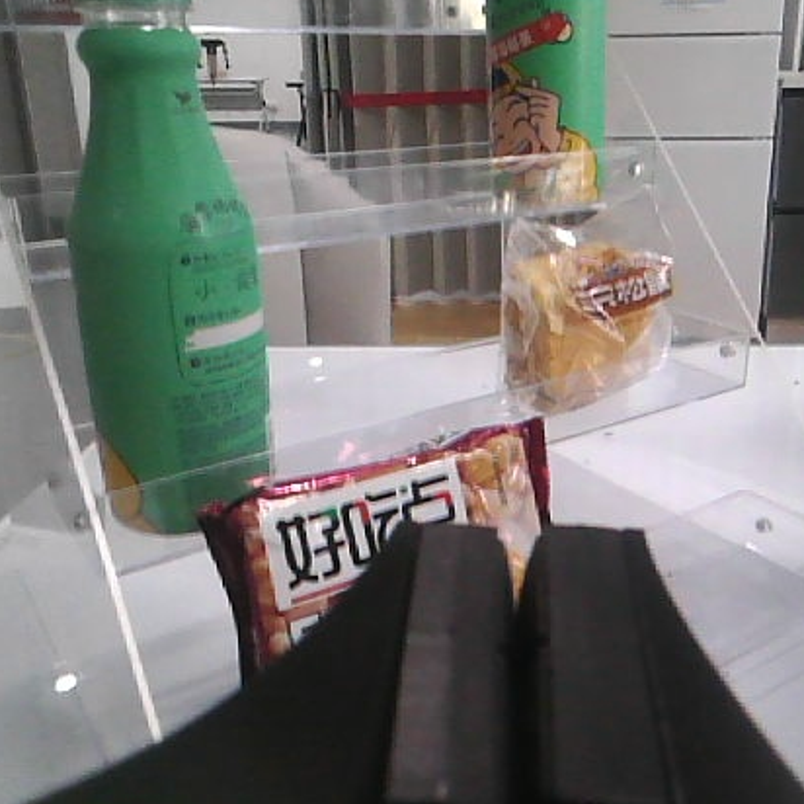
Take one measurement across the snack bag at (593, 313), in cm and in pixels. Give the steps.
Real size ≈ 8.4 cm
Endpoints: (502, 313), (668, 313)
Apparent size = 668 − 502 = 166 px
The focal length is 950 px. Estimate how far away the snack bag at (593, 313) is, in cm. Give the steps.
Distance from the camera = focal length × real size ÷ apparent size = 950 × 8.4 ÷ 166 = 48.1 cm
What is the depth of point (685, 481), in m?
0.65
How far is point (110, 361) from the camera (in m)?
0.35
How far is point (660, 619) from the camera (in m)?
0.10
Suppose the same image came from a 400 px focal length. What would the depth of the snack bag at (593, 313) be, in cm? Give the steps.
Distance from the camera = focal length × real size ÷ apparent size = 400 × 8.4 ÷ 166 = 20.2 cm
